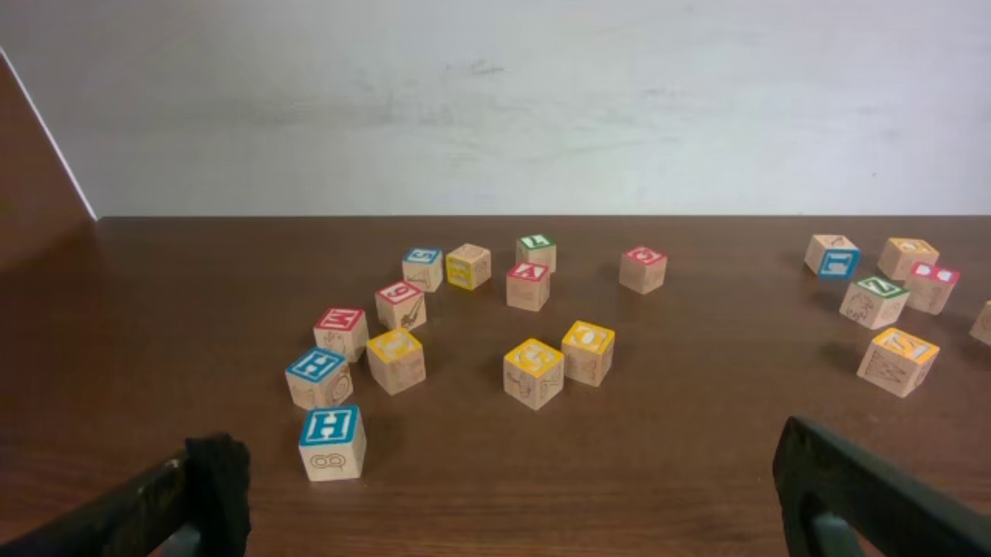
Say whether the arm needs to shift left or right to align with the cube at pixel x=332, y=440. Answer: I'd say left.
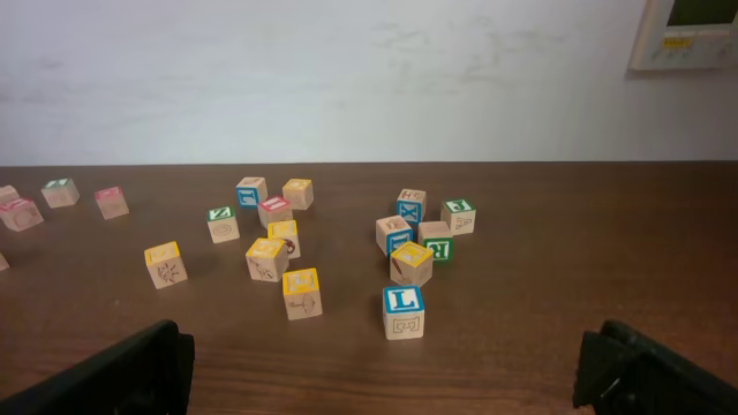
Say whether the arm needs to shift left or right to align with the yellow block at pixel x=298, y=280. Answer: I'd say left.
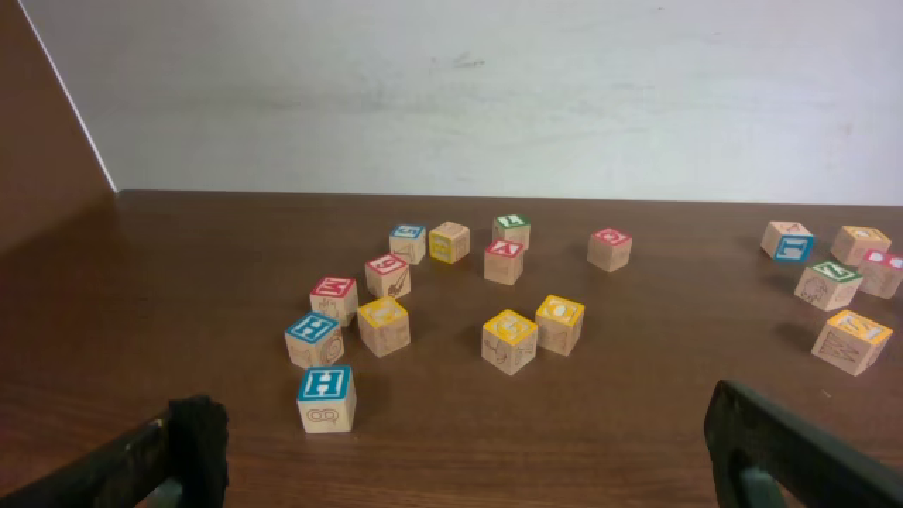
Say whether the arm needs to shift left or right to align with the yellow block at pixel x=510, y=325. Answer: I'd say right.
